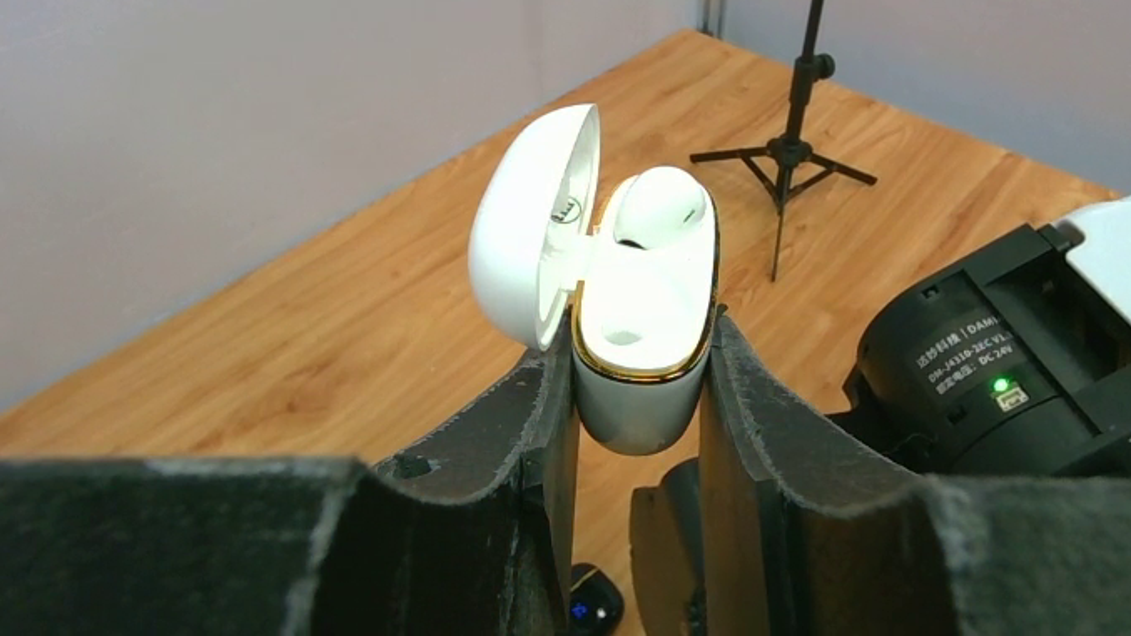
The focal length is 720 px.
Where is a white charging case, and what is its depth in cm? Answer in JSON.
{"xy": [547, 259], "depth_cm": 11.1}
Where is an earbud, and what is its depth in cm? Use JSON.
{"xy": [660, 214], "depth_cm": 13.0}
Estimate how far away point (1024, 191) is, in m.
0.735
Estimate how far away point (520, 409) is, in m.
0.095
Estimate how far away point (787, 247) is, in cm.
66.2
